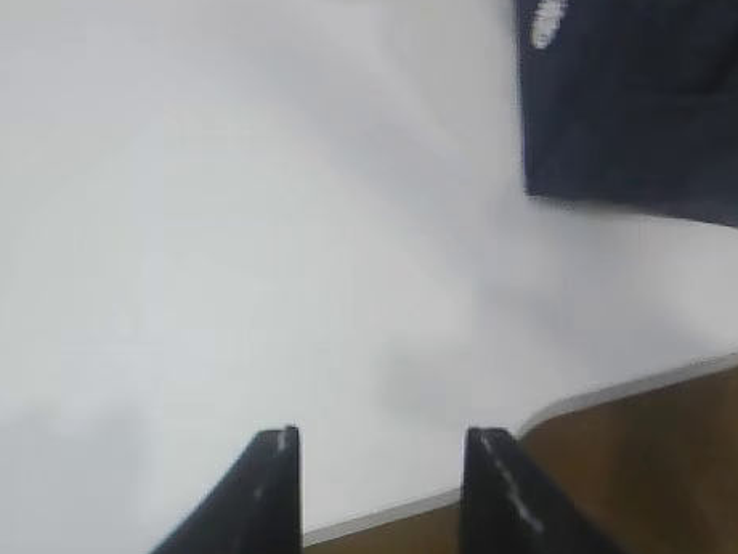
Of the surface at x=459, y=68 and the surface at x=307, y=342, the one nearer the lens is the surface at x=307, y=342.
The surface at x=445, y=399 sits 35.6 centimetres from the camera.
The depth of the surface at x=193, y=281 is 39.2 centimetres.
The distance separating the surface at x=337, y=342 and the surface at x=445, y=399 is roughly 5.7 centimetres.
